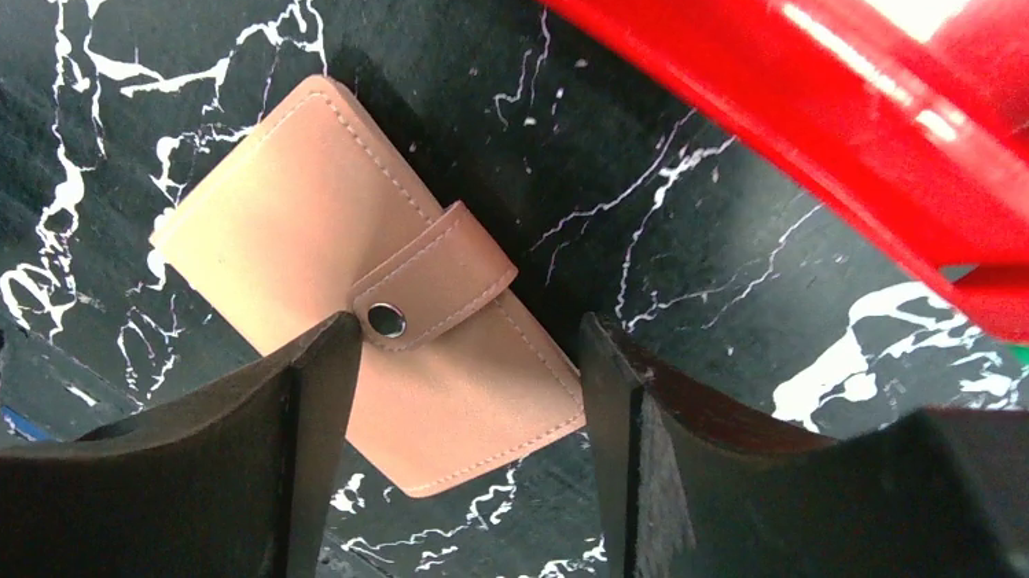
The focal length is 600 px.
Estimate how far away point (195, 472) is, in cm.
6.5
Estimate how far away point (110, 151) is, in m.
0.168
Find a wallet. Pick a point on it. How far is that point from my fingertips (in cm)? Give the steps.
Where the fingertips would meet: at (465, 325), depth ≈ 14.9 cm
Wallet: at (312, 234), depth ≈ 13.9 cm
Forward = object depth - fingertip depth = 13.9 - 14.9 = -1.0 cm
Right of the fingertips ≈ -3.5 cm
Down from the fingertips ≈ -2.2 cm
Straight-line distance = √(forward² + right² + down²) = √((-1.0)² + (-3.5)² + (-2.2)²) = 4.3 cm
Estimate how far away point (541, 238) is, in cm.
14.5
